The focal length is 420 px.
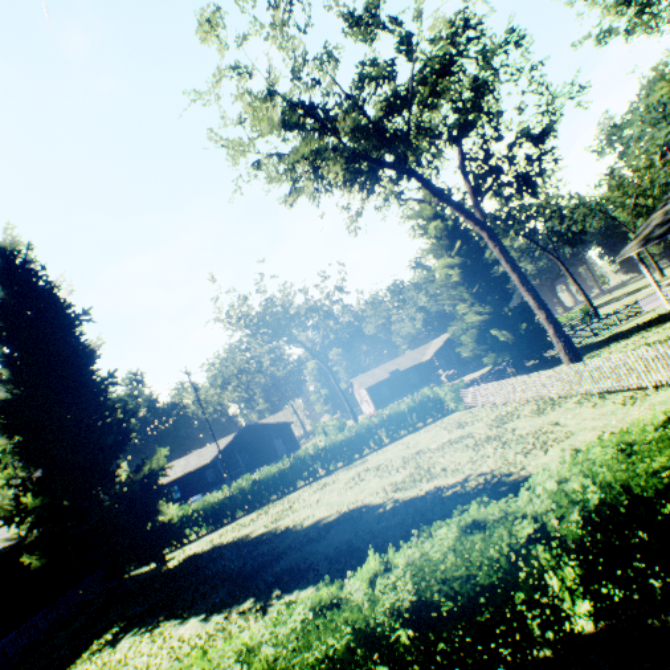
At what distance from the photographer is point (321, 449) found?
97.1 feet

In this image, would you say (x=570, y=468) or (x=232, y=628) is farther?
(x=232, y=628)

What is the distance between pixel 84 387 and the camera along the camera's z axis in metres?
20.7

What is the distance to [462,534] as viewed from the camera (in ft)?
18.3

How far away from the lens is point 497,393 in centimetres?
2373

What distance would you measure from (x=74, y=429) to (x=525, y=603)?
2074 centimetres

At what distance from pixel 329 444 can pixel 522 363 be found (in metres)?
15.8

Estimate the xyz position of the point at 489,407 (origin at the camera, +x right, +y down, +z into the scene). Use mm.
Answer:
(8866, 4181, 25183)

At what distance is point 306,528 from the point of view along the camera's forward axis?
1673cm

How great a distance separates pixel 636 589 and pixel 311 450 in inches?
1023

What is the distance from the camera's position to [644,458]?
18.4 feet

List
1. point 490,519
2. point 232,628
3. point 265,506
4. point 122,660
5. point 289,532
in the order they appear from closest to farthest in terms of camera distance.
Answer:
point 490,519 < point 232,628 < point 122,660 < point 289,532 < point 265,506

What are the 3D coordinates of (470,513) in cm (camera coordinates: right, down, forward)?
(182, 241, 586)

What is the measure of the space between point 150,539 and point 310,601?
18009 mm

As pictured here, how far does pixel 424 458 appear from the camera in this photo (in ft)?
64.2

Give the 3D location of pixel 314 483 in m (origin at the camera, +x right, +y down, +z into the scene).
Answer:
(-1.38, 9.54, 27.07)

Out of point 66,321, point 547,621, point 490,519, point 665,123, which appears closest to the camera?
point 547,621

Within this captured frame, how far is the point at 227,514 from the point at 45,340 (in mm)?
15583

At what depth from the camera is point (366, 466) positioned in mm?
23835

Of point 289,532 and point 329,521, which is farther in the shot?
point 289,532

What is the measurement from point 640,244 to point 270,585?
23790mm

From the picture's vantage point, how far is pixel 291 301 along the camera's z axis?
43973 millimetres

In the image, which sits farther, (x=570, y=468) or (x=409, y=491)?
(x=409, y=491)
